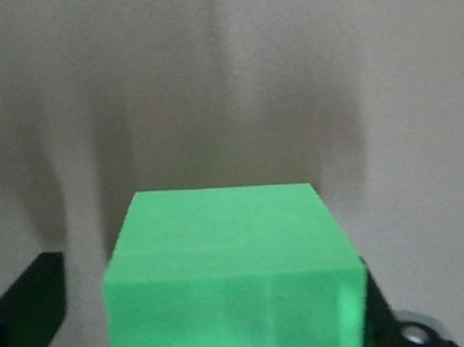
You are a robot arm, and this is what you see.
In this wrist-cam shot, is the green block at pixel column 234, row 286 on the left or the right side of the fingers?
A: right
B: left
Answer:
A: right
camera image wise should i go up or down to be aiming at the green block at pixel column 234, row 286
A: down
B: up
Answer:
B: up
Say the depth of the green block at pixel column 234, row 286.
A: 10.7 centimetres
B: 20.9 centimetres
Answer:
A: 10.7 centimetres
